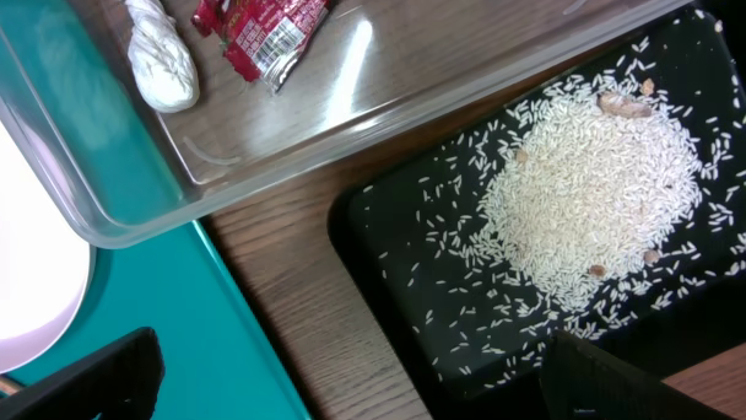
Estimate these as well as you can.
the black tray near x=679, y=335 horizontal side vs hand: right
remaining stroke from fingertips to the black tray near x=679, y=335: 12.1 cm
